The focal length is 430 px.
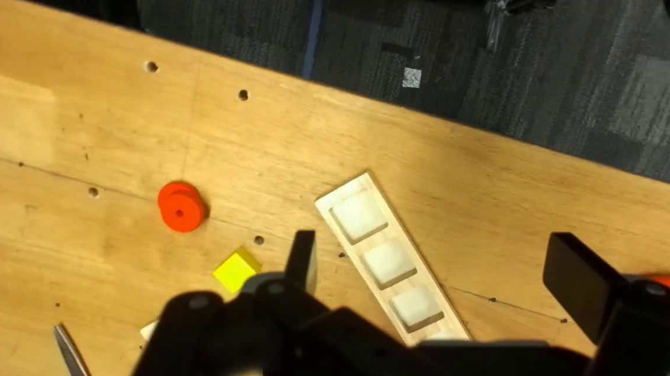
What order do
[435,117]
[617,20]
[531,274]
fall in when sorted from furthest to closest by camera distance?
[617,20] > [531,274] > [435,117]

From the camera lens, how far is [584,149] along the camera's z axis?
1192mm

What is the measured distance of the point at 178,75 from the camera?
36.2 cm

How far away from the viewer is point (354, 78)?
1.22 meters

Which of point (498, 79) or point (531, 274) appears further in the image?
point (498, 79)

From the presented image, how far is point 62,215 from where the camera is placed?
0.42 metres

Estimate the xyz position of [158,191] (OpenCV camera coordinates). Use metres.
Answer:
(-0.160, 0.004, 0.397)

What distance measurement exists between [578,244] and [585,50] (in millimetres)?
1197

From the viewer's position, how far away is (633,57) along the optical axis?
1106 millimetres

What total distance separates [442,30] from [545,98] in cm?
34.2

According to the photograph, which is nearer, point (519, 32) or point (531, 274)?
point (531, 274)

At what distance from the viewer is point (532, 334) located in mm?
388

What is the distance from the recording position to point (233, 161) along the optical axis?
1.244 ft

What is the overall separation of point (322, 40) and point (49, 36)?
90.5 cm

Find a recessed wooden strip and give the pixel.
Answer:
(371, 242)

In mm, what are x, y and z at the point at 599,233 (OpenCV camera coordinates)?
(224, 39, 355)

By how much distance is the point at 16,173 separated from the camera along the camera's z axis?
0.41 metres

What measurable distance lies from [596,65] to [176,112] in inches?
45.31
